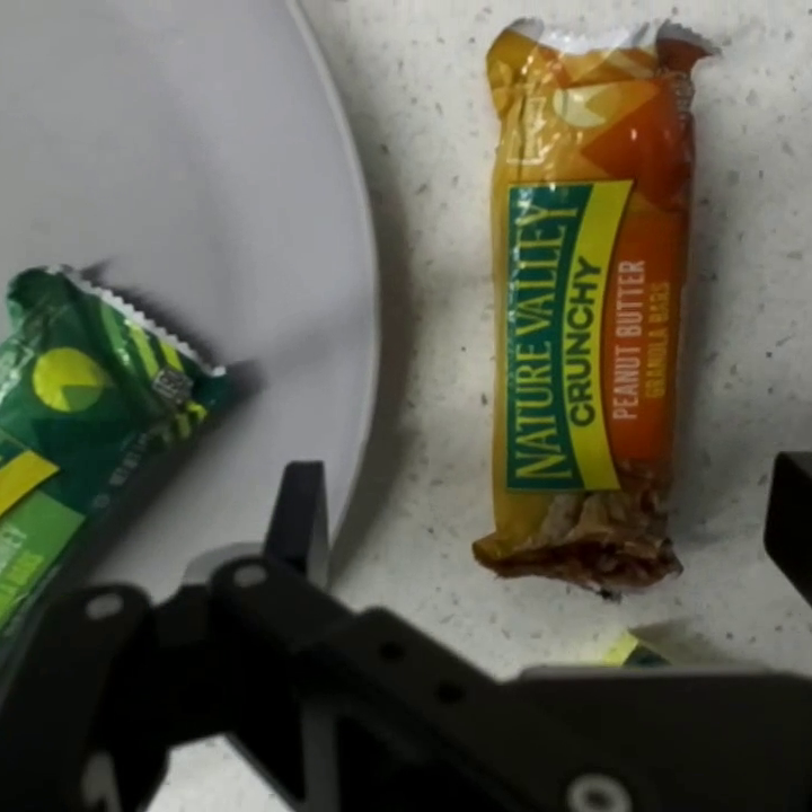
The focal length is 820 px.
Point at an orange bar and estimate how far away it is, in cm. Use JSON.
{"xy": [592, 317], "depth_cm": 17.4}
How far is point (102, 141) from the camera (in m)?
0.185
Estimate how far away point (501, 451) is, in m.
0.185
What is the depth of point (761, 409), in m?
0.205
